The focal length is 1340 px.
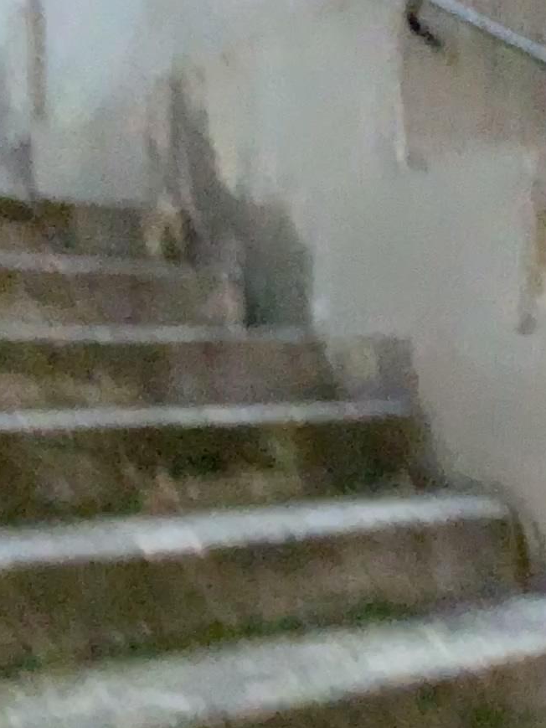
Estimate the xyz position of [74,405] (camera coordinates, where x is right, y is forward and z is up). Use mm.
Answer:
(-361, 2446, -77)

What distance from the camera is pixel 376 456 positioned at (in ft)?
8.77

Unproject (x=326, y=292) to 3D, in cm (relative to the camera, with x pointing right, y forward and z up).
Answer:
(11, 290, 15)

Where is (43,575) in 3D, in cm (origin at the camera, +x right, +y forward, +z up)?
(-32, 188, -30)

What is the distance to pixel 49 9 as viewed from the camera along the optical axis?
12.9 ft

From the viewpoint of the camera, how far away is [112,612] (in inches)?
73.2

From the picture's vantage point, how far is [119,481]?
7.51ft

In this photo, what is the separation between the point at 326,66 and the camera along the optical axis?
114 inches

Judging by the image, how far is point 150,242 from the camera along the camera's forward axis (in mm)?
3199

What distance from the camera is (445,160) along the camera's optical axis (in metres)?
2.55

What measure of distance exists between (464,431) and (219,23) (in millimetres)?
1274

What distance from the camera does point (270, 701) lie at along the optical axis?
169 cm

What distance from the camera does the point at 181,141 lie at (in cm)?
335
